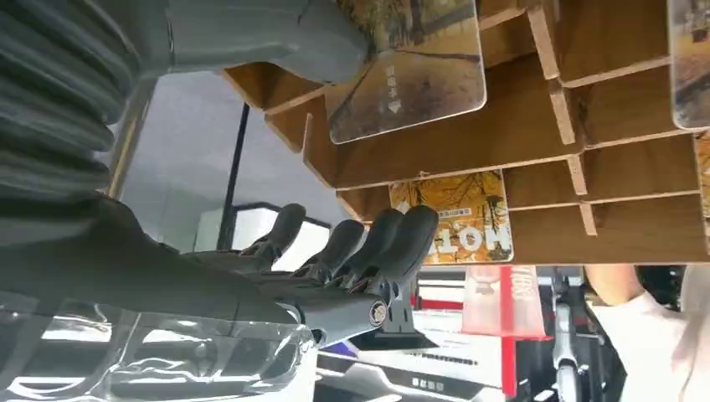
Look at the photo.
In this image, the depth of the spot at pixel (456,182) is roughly 167 mm.
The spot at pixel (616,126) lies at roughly 124 mm from the camera.
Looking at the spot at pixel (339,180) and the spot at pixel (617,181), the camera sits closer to the spot at pixel (617,181).
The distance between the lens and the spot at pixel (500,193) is 158 mm.
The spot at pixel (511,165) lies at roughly 141 mm from the camera.
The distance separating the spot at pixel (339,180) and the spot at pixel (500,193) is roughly 74 mm.
